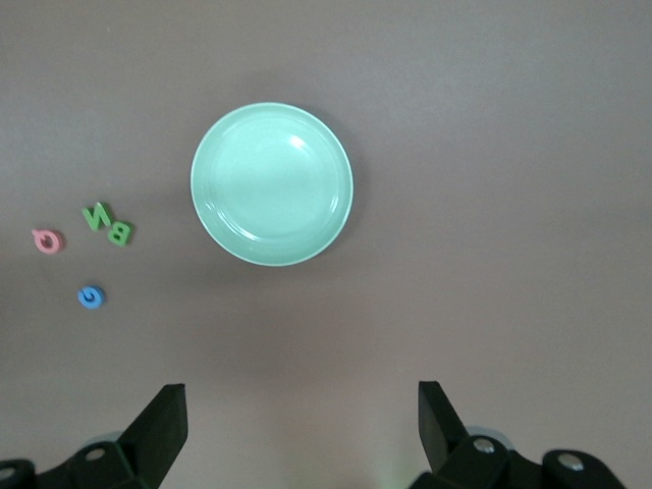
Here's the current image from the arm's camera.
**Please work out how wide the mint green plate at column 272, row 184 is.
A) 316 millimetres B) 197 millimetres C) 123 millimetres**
B) 197 millimetres

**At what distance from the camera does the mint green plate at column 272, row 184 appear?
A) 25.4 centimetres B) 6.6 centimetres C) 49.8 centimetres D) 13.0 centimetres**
C) 49.8 centimetres

